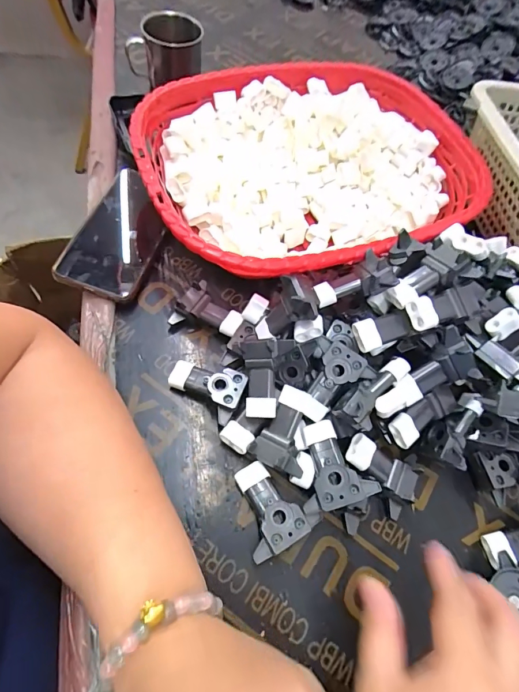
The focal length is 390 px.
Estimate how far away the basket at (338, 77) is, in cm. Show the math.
Opposite edges: (147, 194), (463, 131)
Actual span ≈ 35.2 cm
Apparent span = √((463 − 147)² + (194 − 131)²) = 322 px
Depth = focal length × actual span ÷ apparent span = 390 × 35.2 ÷ 322 = 42.6 cm
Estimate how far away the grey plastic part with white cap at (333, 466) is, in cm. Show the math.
Opposite edges: (302, 430), (360, 507)
Actual span ≈ 7.5 cm
Apparent span = √((360 − 302)² + (507 − 430)²) = 96 px
Depth = focal length × actual span ÷ apparent span = 390 × 7.5 ÷ 96 = 30.5 cm
